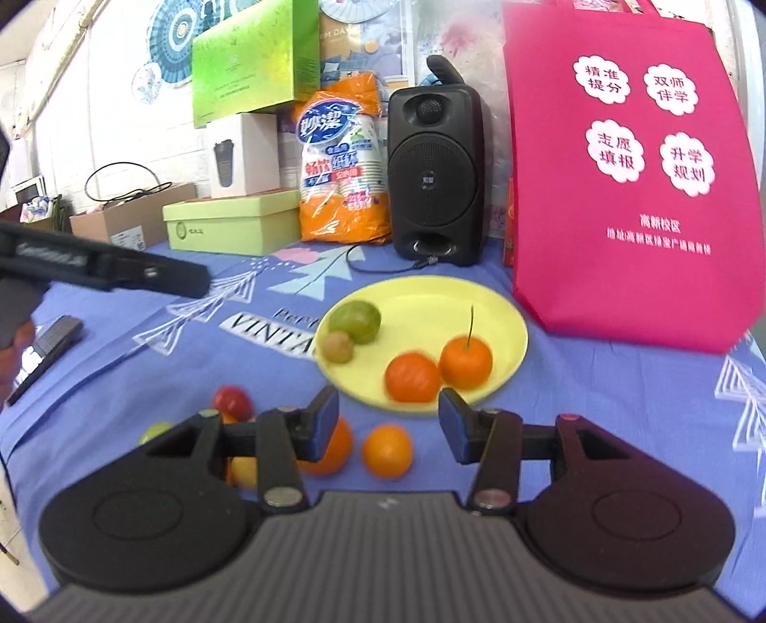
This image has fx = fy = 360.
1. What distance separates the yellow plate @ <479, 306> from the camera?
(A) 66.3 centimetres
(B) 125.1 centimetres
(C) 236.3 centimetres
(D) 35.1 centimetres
(D) 35.1 centimetres
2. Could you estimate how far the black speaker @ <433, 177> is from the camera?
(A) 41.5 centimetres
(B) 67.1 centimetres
(A) 41.5 centimetres
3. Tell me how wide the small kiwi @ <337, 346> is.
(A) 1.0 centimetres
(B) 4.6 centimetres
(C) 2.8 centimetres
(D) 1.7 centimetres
(C) 2.8 centimetres
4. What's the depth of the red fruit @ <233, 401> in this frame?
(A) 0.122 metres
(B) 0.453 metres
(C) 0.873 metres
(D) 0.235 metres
(D) 0.235 metres
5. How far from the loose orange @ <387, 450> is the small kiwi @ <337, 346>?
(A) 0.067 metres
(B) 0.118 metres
(B) 0.118 metres
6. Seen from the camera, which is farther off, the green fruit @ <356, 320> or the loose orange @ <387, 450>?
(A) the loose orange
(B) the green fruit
(B) the green fruit
